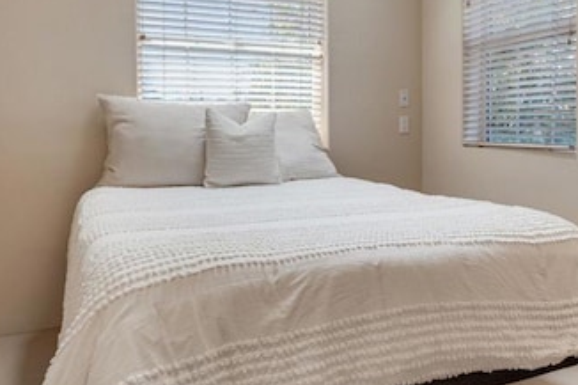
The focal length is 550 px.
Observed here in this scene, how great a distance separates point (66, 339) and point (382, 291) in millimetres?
700

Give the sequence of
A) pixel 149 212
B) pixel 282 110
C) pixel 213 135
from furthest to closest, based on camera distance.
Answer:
1. pixel 282 110
2. pixel 213 135
3. pixel 149 212

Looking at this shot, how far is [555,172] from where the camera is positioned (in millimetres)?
2620

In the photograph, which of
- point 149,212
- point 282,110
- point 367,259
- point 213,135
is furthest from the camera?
point 282,110

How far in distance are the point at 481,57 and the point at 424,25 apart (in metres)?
0.61

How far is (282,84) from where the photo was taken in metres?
3.34

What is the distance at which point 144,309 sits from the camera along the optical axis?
1.18 meters

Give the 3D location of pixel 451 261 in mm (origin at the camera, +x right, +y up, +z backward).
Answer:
(426, -176, -1436)

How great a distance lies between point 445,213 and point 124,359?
1035 millimetres

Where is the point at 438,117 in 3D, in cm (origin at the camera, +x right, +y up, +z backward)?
(98, 49, -349)

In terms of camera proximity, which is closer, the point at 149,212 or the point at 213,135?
the point at 149,212

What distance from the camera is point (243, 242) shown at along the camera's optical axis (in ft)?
4.64

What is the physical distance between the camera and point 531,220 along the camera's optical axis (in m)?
1.63

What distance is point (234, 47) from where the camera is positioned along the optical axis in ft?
10.5

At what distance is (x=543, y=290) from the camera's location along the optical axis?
152cm

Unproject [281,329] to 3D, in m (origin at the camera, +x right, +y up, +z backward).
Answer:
(-0.01, -0.30, -1.27)

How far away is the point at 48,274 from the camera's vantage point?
9.73ft

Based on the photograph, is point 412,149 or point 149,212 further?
point 412,149

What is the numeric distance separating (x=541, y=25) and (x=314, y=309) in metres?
2.14

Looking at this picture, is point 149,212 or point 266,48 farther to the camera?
point 266,48

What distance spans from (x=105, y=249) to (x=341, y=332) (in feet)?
2.03

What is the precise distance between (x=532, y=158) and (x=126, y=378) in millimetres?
2327

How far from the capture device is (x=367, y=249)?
1404 mm
